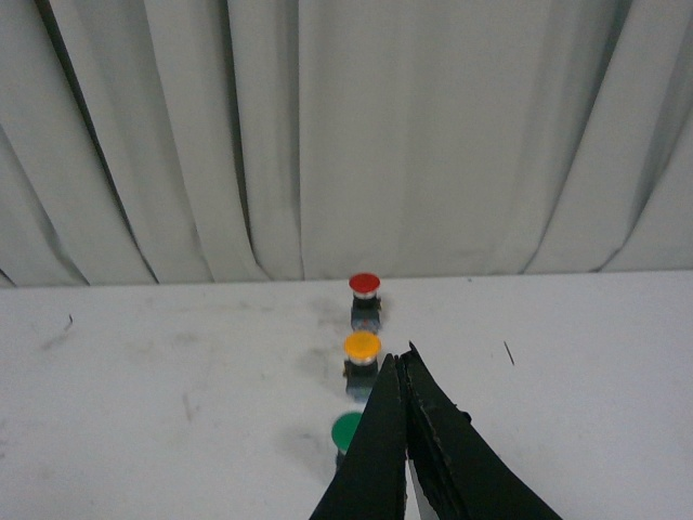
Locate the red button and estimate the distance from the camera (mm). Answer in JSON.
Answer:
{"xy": [365, 300], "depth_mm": 526}

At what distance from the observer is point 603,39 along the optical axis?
45.9cm

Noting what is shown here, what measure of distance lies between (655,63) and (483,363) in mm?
376

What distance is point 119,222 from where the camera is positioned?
581 mm

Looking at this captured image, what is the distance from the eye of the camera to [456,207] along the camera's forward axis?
566mm

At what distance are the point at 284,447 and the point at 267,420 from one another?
0.127ft

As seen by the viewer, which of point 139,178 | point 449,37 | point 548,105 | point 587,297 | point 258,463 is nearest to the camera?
point 258,463

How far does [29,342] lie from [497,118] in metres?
0.65

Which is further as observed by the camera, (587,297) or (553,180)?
(587,297)

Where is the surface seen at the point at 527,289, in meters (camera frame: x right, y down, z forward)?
(0.261, 0.035, 0.623)

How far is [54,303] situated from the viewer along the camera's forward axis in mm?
630

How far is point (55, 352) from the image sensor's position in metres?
0.55

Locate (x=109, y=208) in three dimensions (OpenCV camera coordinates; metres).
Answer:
(-0.314, -0.075, 0.567)

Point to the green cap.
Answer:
(347,432)

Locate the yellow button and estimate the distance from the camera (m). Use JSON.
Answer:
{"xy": [363, 361], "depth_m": 0.428}

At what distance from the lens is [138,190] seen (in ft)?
1.78

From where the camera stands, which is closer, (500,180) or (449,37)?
(449,37)

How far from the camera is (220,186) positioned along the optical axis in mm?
529

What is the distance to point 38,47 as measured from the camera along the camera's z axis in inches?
17.75

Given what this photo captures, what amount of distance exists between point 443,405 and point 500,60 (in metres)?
0.47
